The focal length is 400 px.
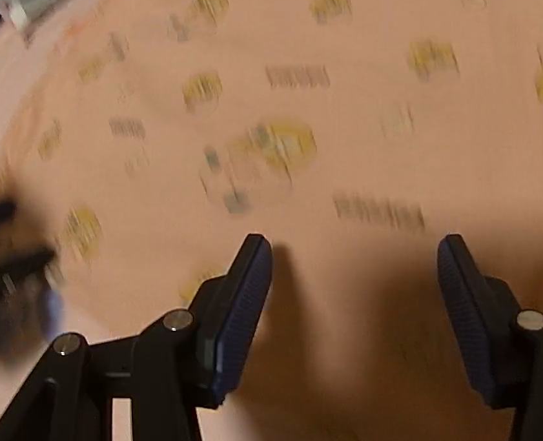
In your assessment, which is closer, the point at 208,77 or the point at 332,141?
the point at 332,141

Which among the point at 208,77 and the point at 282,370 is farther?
the point at 208,77

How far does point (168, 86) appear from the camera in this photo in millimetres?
216

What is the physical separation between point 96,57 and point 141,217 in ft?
0.52

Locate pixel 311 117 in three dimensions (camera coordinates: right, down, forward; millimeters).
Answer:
(17, -44, 168)

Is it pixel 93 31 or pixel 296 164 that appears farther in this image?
pixel 93 31

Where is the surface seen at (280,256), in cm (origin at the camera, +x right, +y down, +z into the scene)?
(0.3, 1.4, 15.0)

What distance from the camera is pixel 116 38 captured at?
0.27 metres

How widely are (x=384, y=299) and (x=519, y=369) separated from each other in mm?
65

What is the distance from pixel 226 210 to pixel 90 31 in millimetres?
243

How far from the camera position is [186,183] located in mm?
181

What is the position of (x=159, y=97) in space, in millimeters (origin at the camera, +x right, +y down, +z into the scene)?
(-66, -66, 214)

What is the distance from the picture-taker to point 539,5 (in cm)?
14.1

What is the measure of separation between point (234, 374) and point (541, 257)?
0.328 ft

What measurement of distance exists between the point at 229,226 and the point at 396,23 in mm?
127

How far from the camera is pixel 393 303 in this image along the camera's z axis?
12.6cm

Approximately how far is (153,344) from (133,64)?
0.704ft

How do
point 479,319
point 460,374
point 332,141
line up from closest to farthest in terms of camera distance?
point 479,319, point 460,374, point 332,141

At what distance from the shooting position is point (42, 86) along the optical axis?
0.29 metres

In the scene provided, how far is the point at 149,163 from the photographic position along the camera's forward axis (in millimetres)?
196

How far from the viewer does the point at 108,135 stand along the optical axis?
219 millimetres

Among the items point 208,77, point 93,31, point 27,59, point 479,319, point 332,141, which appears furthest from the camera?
point 27,59

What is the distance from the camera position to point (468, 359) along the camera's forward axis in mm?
80
